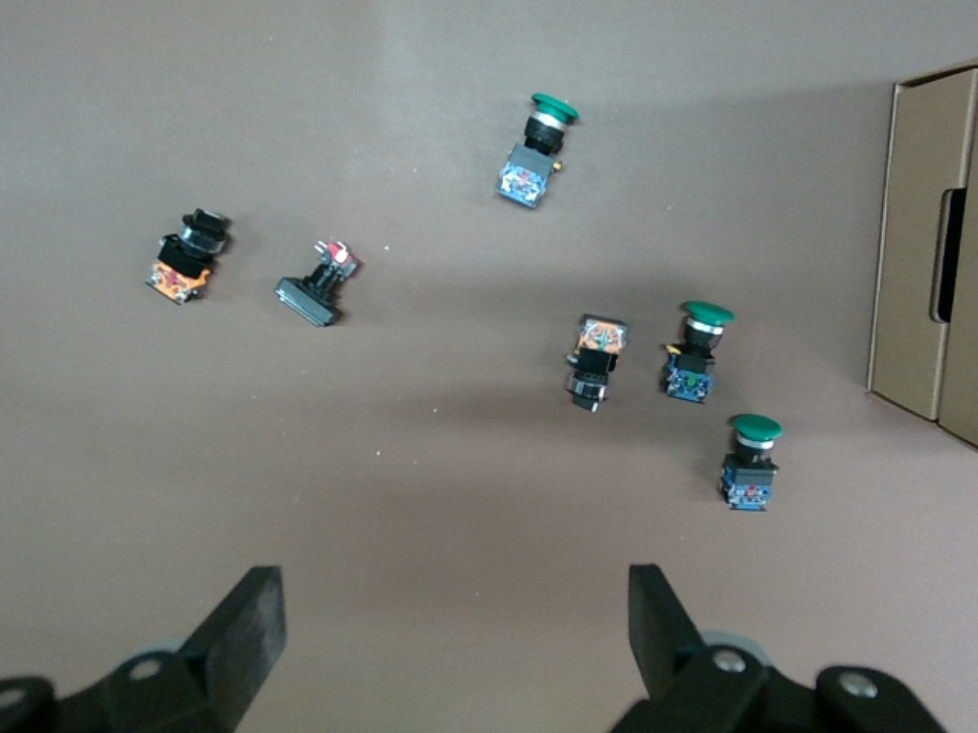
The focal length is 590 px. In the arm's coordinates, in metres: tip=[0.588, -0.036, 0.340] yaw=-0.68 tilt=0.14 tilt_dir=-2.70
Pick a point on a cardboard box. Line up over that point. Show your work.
Cardboard box: pixel (928, 246)
Going straight down, the gripper lands at: (500, 341)
Error right in the image ≈ 0.304 m
Error up in the image ≈ 0.081 m
Image right, in the arm's axes = (cos(yaw), sin(yaw)) = (cos(-0.68), sin(-0.68)) = (0.778, -0.629)
Image up, in the arm's axes = (-sin(yaw), cos(yaw)) = (0.629, 0.778)
Move = error right * image right + error up * image up = 0.304 * (0.778, -0.629) + 0.081 * (0.629, 0.778) = (0.287, -0.128) m
New position = tip + move = (0.588, -0.036) + (0.287, -0.128) = (0.875, -0.164) m
Distance to move = sqrt(0.287^2 + (-0.128)^2) = 0.314 m
Lined up already (within 0.02 m)? 0.314 >= 0.02, so no
